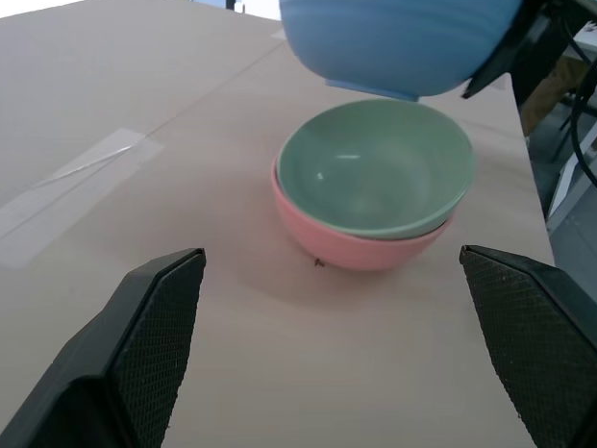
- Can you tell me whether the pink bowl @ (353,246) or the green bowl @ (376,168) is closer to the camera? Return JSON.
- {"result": "pink bowl"}
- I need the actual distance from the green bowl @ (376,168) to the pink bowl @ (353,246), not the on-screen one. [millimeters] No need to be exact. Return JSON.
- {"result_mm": 102}
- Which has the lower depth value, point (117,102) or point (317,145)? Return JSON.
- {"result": "point (317,145)"}
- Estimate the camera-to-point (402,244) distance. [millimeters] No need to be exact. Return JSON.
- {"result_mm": 215}
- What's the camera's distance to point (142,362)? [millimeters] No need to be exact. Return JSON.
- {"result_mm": 65}
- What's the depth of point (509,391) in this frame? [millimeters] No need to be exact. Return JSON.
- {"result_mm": 80}
